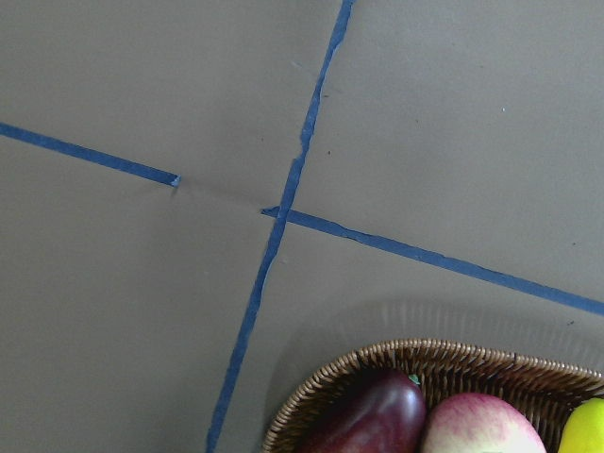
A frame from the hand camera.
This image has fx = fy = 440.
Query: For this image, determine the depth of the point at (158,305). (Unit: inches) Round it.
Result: 14 inches.
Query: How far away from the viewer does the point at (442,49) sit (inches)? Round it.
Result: 14 inches.
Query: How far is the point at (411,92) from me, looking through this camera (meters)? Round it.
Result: 0.35 meters.
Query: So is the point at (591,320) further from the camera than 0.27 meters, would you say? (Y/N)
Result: Y.
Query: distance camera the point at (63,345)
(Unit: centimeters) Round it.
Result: 36 centimeters.
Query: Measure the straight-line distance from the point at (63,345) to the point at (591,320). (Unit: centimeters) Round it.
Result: 43 centimeters.
